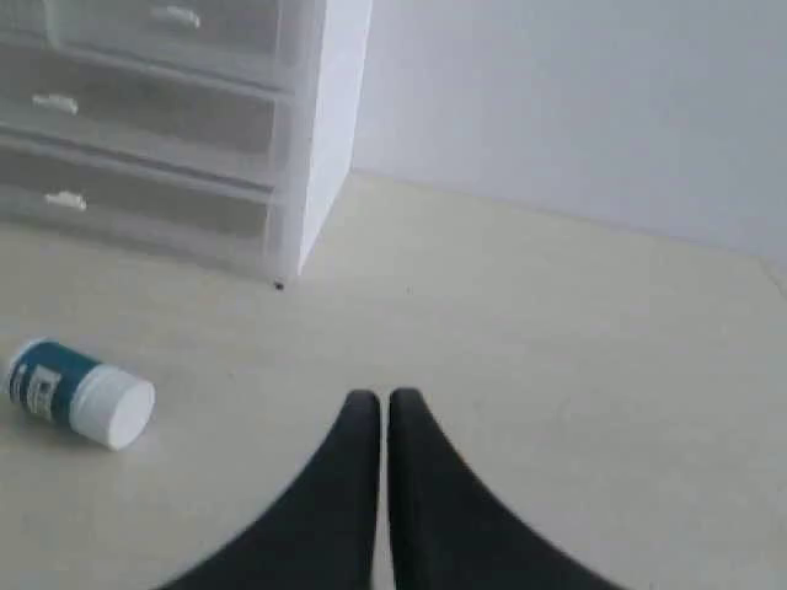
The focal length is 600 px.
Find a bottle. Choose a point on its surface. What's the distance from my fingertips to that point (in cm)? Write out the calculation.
Where the fingertips would meet: pixel (389, 429), depth ≈ 12.0 cm
Bottle: pixel (80, 393), depth ≈ 31.5 cm
Ahead = object depth − fingertip depth = 31.5 − 12.0 = 19.5 cm
Right of the fingertips ≈ -16.0 cm
Down from the fingertips ≈ 3.3 cm
Total distance = √(ahead² + right² + down²) = √(19.5² + (-16.0)² + 3.3²) = 25.4 cm
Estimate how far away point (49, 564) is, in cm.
26.4
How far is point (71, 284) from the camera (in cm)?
42.8
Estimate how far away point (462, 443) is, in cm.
36.8
